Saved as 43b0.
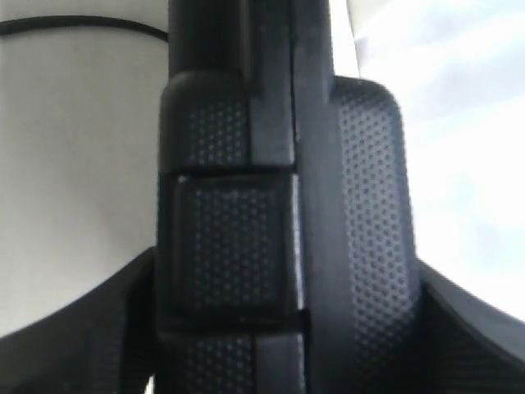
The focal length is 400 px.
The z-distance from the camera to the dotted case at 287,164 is 3.4 in.
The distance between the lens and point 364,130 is 3.5 in.
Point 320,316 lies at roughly 3.2 in from the camera.
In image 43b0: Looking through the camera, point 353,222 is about 3.4 in away.
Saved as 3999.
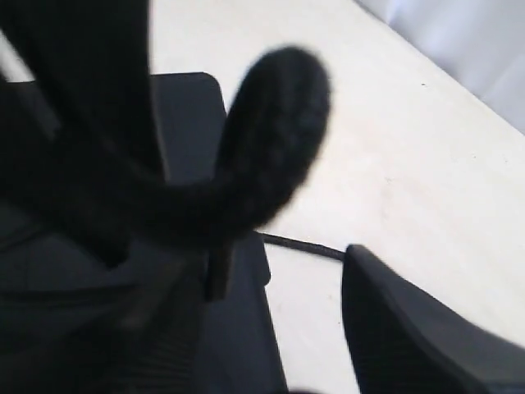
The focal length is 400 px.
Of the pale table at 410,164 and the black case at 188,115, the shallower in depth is the black case.
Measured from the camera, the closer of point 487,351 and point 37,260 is point 487,351.
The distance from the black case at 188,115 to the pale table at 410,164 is 7.7 in.
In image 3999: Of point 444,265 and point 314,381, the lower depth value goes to point 314,381.
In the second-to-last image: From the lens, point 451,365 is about 2.7 in away.
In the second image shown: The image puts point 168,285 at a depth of 3.6 in.
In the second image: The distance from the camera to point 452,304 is 11.1 in.
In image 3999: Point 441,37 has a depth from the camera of 16.1 in.
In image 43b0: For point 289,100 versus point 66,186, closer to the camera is point 289,100.
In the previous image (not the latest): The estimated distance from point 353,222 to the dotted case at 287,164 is 0.7 in.
